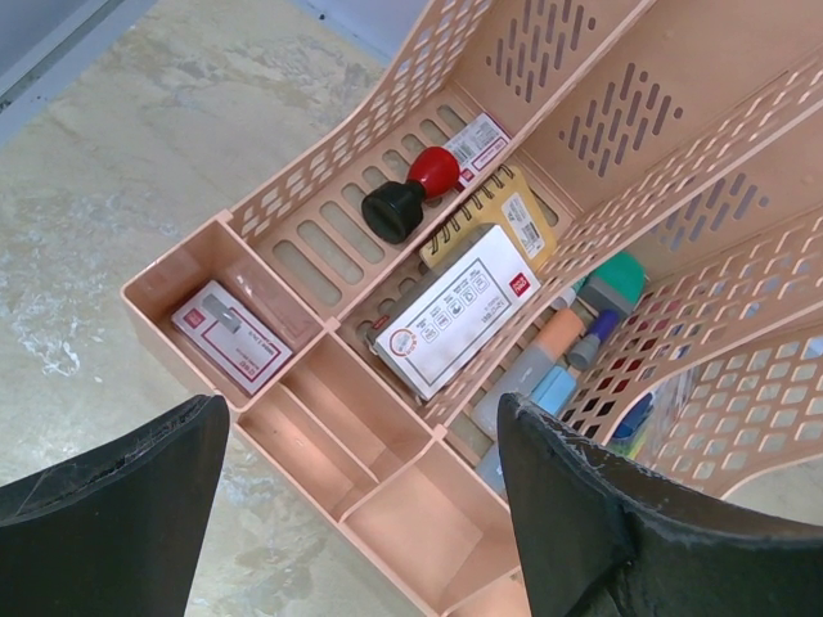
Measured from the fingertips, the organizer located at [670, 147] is 32.6 cm away.
